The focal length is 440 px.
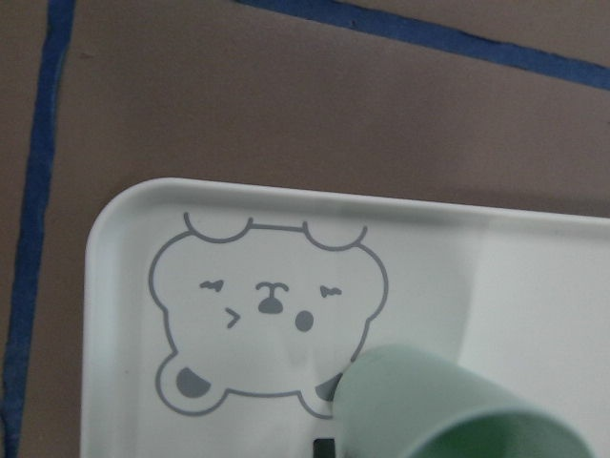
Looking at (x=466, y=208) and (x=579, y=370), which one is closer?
(x=466, y=208)

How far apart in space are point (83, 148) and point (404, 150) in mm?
133

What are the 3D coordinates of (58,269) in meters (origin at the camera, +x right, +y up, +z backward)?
(-0.102, -0.017, -0.181)

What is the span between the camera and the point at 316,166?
18.8cm

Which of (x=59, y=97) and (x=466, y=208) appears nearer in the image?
(x=59, y=97)

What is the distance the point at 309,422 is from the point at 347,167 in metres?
0.12

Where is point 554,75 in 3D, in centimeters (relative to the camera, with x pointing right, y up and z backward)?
(11.0, 6.8, -19.6)

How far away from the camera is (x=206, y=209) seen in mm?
182

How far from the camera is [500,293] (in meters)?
0.20

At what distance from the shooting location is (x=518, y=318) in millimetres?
207

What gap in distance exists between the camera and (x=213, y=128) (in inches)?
7.12

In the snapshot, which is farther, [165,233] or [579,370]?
[579,370]

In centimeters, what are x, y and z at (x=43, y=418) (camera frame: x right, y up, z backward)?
(-11.2, -8.1, -18.7)

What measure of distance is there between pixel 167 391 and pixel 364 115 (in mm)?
146

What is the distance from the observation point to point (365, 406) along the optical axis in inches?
6.56

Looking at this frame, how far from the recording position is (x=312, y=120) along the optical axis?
185 millimetres

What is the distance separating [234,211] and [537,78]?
14.5 cm

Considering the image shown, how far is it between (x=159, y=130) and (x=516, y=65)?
15.5 centimetres

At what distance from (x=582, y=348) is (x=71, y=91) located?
0.26 metres

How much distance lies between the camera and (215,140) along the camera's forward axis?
0.596ft

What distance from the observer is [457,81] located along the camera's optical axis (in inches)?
7.52
